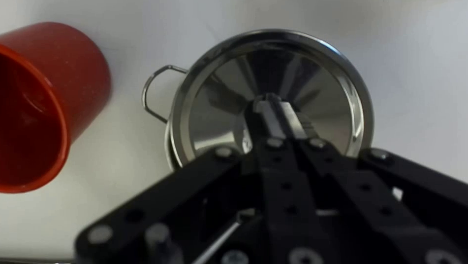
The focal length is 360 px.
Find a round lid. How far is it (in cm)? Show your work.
Position in the image: (279, 62)
Edge pixels: (174, 99), (367, 90)
Apparent span = √((367 − 174)² + (99 − 90)²) = 193 px
True span ≈ 9.4 cm
Distance = focal length × true span / apparent span = 360 × 9.4 / 193 = 17.5 cm
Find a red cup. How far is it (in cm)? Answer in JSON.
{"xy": [10, 90], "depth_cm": 26.8}
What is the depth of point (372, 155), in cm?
12.1
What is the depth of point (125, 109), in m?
0.272
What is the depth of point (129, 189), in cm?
30.0
